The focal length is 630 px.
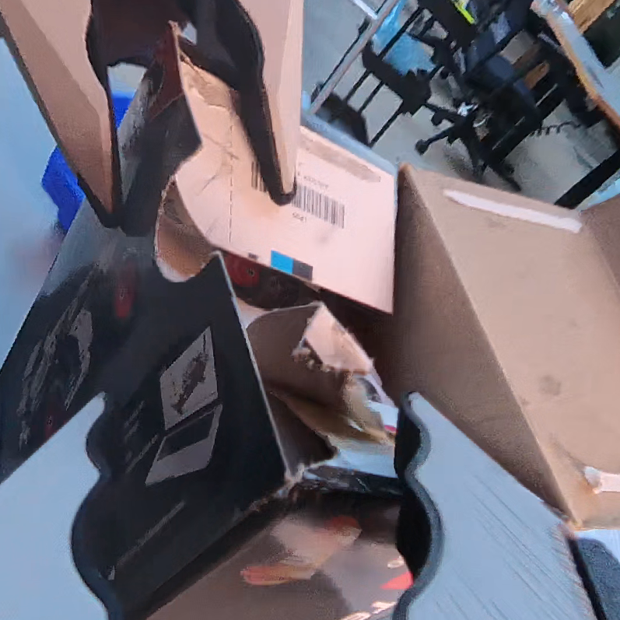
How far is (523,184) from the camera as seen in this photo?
4.75m

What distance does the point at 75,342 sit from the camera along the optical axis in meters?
0.20

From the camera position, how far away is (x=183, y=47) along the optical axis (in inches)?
7.25

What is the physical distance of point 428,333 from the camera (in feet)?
0.68

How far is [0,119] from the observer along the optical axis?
1.783ft

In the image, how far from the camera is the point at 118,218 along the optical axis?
0.17m

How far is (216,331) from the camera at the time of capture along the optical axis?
0.14m

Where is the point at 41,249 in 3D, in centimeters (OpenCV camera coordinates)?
(-20.0, -3.9, 47.4)

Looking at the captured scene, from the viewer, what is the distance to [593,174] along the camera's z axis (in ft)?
11.27

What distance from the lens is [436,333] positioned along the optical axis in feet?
0.67
